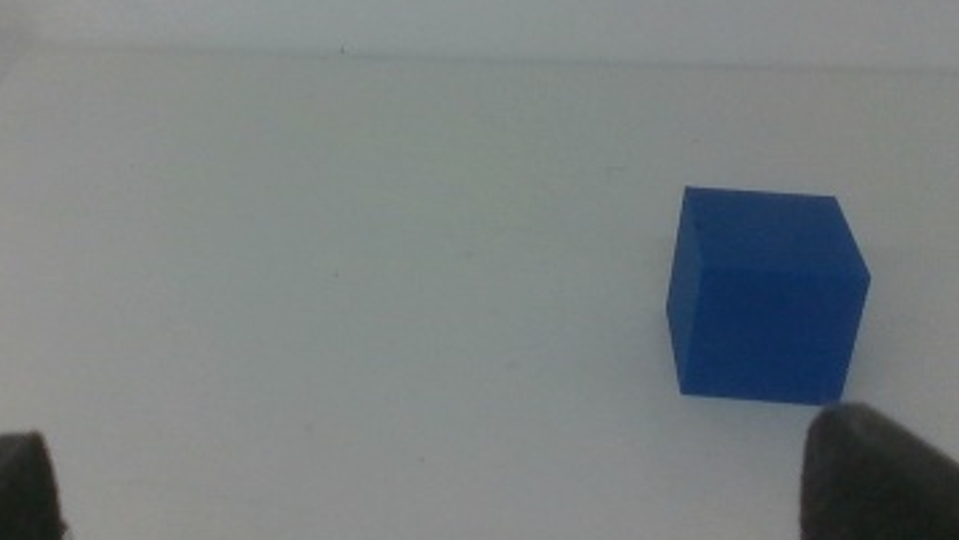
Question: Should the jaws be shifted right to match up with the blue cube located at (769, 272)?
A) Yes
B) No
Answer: A

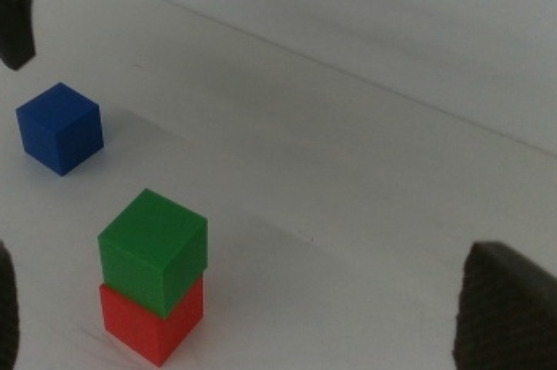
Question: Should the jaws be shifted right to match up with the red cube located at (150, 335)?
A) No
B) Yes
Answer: A

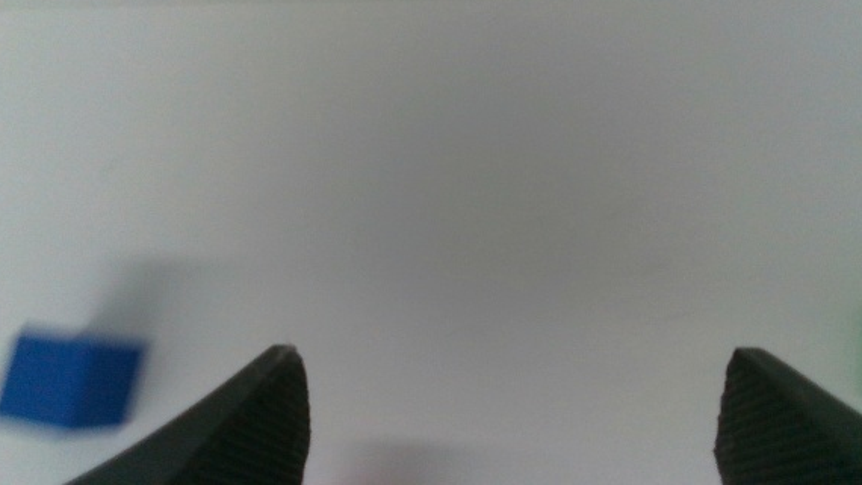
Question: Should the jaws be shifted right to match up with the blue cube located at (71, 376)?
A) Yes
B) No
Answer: B

